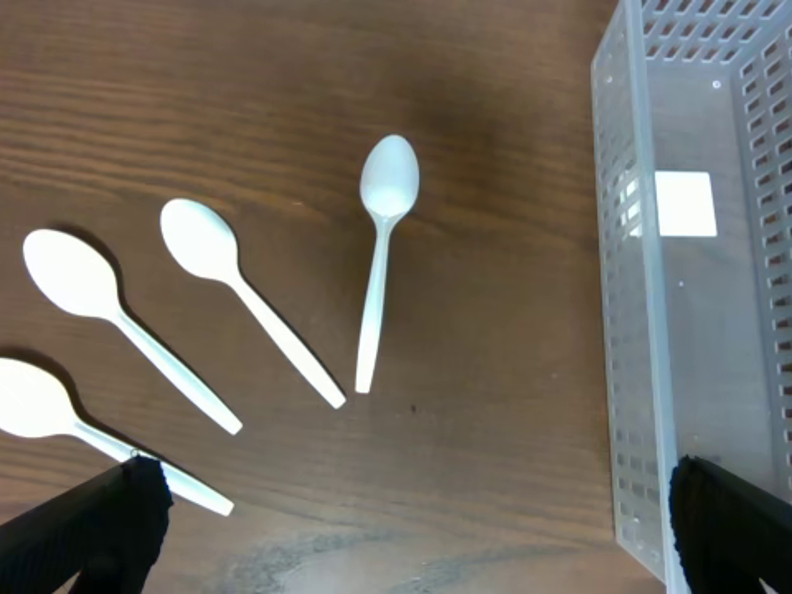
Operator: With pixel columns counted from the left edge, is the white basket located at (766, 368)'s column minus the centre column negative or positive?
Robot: positive
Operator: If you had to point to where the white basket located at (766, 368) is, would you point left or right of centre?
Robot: right
